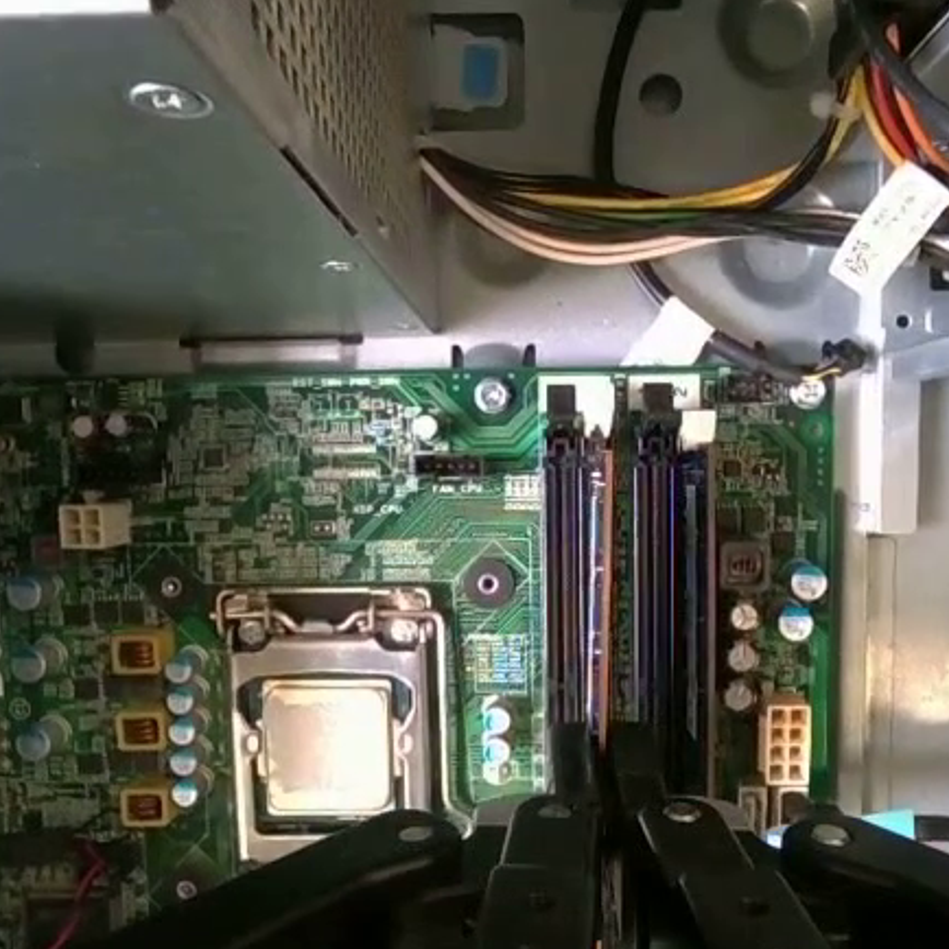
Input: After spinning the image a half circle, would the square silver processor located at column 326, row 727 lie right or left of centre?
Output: right
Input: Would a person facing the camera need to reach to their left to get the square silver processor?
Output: no
